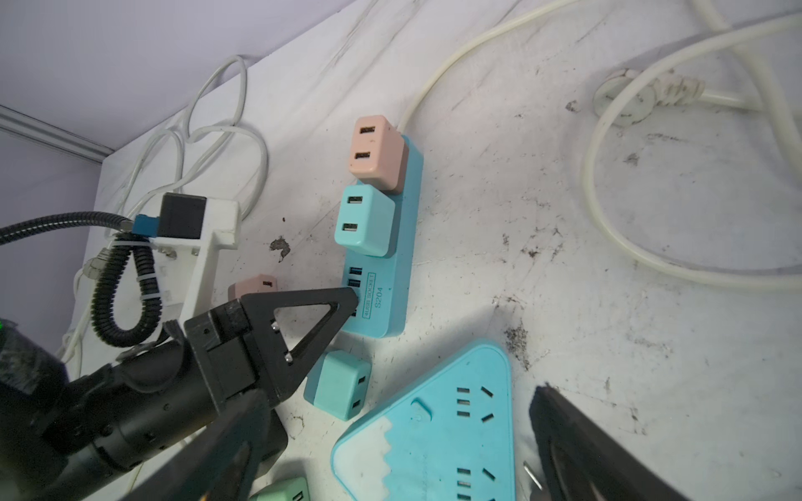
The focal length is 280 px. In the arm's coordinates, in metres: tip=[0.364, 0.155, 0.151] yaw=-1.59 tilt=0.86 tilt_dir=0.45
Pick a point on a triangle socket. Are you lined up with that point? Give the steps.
Triangle socket: pixel (434, 433)
Where the gripper would land, going straight down: (464, 366)
Offset right in the image: about -0.021 m
Offset up in the image: about -0.036 m
Image right, in the arm's axes = (cos(yaw), sin(yaw)) = (cos(-1.59), sin(-1.59)) = (-0.019, -1.000)
Image up, in the arm's axes = (-sin(yaw), cos(yaw)) = (1.000, -0.019)
Move = offset right * image right + offset up * image up = -0.021 * (-0.019, -1.000) + (-0.036) * (1.000, -0.019) = (-0.036, 0.022) m
Target = tip + move = (0.364, 0.155) + (-0.036, 0.022) = (0.328, 0.177) m
Length of the move = sqrt((-0.036)^2 + 0.022^2) = 0.042 m
Lined up (within 0.02 m)? 0.042 >= 0.02, so no
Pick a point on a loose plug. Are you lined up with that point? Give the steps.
Loose plug: pixel (342, 386)
Where the gripper would land, going straight down: (464, 366)
Offset right in the image: about -0.100 m
Offset up in the image: about -0.019 m
Image right, in the arm's axes = (cos(yaw), sin(yaw)) = (cos(-1.59), sin(-1.59)) = (-0.019, -1.000)
Image up, in the arm's axes = (-sin(yaw), cos(yaw)) = (1.000, -0.019)
Move = offset right * image right + offset up * image up = -0.100 * (-0.019, -1.000) + (-0.019) * (1.000, -0.019) = (-0.017, 0.100) m
Target = tip + move = (0.364, 0.155) + (-0.017, 0.100) = (0.347, 0.255) m
Length of the move = sqrt((-0.017)^2 + 0.100^2) = 0.101 m
Lined up (within 0.02 m)? 0.101 >= 0.02, so no
